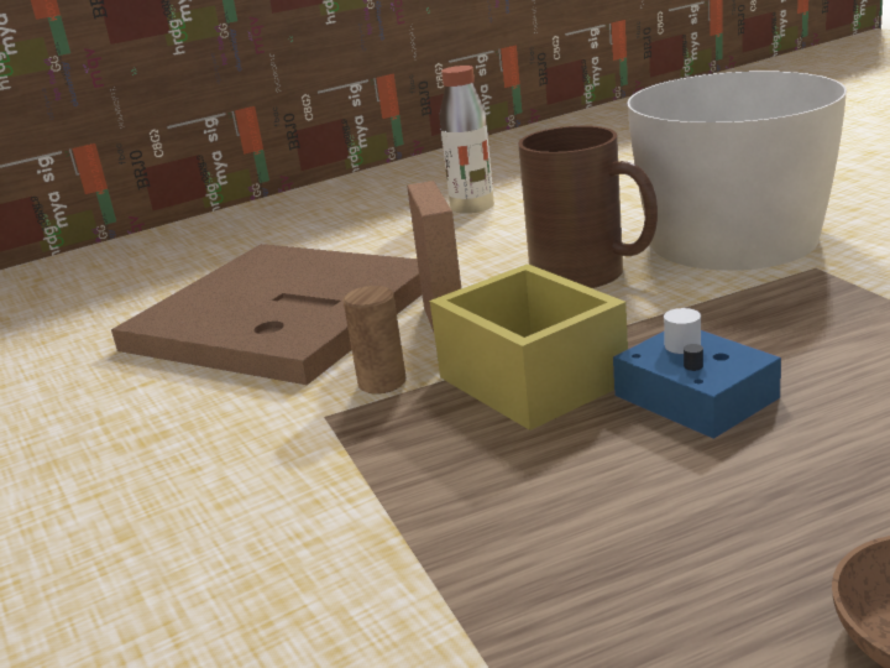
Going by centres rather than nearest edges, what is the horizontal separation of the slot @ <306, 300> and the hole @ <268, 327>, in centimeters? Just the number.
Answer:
5.0
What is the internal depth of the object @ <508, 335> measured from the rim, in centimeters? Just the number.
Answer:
5.0
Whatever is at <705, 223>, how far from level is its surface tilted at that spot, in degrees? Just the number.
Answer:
81
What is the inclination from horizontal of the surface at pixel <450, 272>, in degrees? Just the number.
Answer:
90
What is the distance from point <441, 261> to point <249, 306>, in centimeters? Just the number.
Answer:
18.1
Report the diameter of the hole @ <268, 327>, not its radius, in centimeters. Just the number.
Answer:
2.2
